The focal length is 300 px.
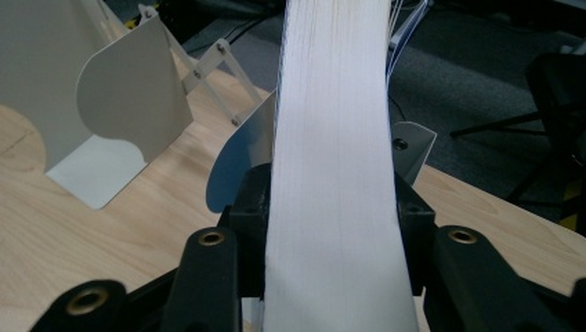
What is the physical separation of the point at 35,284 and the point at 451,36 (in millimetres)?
1878

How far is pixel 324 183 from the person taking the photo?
0.08 meters

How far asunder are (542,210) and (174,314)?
134.5 centimetres

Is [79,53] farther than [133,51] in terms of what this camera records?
Yes

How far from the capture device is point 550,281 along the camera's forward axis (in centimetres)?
30.5

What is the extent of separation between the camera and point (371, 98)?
85 mm

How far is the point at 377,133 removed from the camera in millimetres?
81

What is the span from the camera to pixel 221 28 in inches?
59.40

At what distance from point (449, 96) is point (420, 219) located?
1486 millimetres

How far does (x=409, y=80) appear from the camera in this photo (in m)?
1.39

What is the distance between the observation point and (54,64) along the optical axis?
29.3cm

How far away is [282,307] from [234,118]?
0.892ft

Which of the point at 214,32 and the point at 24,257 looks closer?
the point at 24,257

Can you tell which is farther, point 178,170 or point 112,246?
point 178,170

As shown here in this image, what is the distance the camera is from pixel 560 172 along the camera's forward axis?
1159 mm

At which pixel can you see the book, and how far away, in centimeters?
[335,155], 7.9 centimeters

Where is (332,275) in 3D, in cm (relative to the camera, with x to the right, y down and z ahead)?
(0.9, 2.5, 6.8)

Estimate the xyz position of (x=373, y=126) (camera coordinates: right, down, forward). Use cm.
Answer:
(2.2, -1.1, 8.2)
